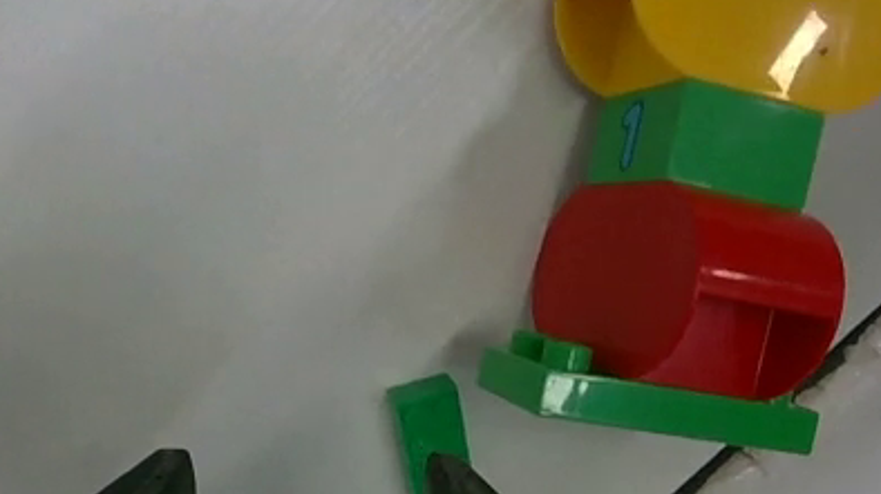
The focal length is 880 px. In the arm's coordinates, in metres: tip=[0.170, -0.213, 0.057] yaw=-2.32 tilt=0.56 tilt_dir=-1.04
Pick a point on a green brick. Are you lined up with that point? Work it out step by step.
Green brick: pixel (703, 135)
Going straight down, the gripper lands at: (269, 355)
Error right in the picture ≈ 0.080 m
Error up in the picture ≈ 0.052 m
Picture right, in the arm's axes = (cos(yaw), sin(yaw)) = (cos(-2.32), sin(-2.32)) = (-0.681, -0.732)
Picture up, in the arm's axes = (-sin(yaw), cos(yaw)) = (0.732, -0.681)
Move = error right × picture right + error up × picture up = 0.080 × (-0.681, -0.732) + 0.052 × (0.732, -0.681) = (-0.016, -0.094) m
Goal = tip + move = (0.170, -0.213) + (-0.016, -0.094) = (0.154, -0.307) m
Distance to move = √((-0.016)² + (-0.094)²) = 0.095 m
Lined up (within 0.02 m)? 0.095 ≥ 0.02, so no
